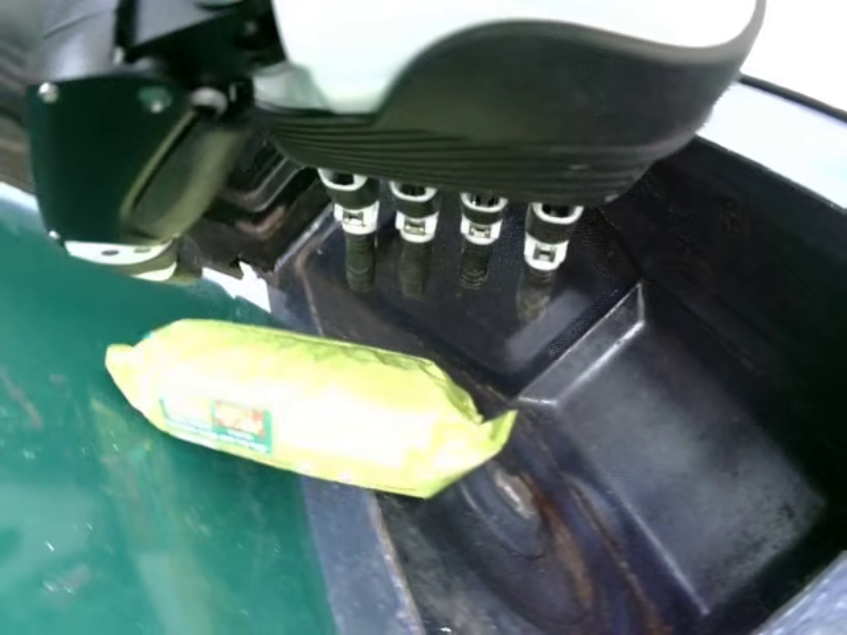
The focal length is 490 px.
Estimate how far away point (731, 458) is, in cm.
36.3
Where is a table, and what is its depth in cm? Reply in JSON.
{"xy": [147, 543], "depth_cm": 13.5}
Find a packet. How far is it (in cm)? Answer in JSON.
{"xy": [303, 397], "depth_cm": 16.9}
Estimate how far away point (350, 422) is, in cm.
16.7
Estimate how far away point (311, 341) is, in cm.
18.8
